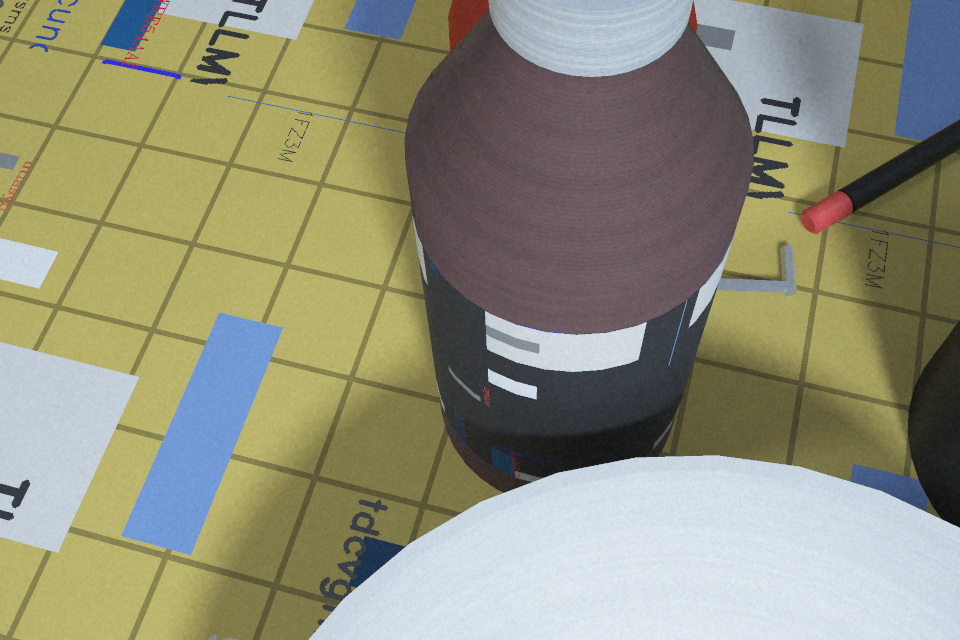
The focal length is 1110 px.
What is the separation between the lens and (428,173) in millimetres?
185

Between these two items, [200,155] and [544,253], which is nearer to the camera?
[544,253]

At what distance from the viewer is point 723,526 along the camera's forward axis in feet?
0.760

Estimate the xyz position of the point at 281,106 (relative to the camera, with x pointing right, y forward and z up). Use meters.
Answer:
(-0.060, 0.336, 0.065)

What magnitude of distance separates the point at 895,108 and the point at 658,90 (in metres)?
0.193

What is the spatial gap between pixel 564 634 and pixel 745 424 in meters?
0.077

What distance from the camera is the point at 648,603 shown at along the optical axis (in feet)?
0.792

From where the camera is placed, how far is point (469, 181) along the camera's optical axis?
0.178 m

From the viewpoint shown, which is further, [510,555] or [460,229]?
[510,555]

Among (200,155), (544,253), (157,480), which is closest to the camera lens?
(544,253)

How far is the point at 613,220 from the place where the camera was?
17.3 cm

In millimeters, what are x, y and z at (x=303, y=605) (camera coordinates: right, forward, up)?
(-42, 264, -68)

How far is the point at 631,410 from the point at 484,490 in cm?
6.1

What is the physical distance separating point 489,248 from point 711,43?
0.192 metres

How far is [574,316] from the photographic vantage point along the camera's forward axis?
0.187 meters

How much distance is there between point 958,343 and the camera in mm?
252

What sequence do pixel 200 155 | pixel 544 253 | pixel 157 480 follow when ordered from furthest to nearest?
pixel 200 155 → pixel 157 480 → pixel 544 253

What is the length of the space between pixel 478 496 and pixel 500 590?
0.045 metres

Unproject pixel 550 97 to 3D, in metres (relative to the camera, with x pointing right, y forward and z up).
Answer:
(0.010, 0.163, 0.033)

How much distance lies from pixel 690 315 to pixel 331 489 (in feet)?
0.374

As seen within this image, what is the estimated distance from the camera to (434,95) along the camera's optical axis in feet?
0.612

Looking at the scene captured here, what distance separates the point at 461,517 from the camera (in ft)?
0.703

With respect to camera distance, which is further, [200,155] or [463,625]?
[200,155]
